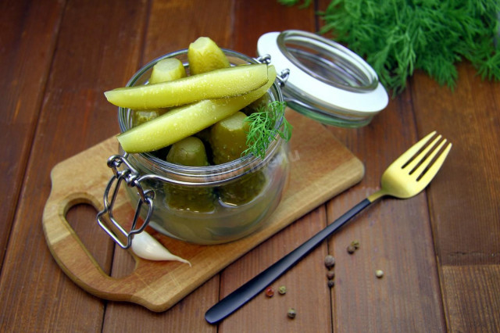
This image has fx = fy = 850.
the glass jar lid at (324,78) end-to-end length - 9 centimeters
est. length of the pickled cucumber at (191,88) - 9 centimeters
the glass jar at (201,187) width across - 10 centimeters
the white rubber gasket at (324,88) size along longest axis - 9 centimeters
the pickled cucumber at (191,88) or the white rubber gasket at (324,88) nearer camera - the pickled cucumber
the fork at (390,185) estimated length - 20 centimeters
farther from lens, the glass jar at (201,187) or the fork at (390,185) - the fork
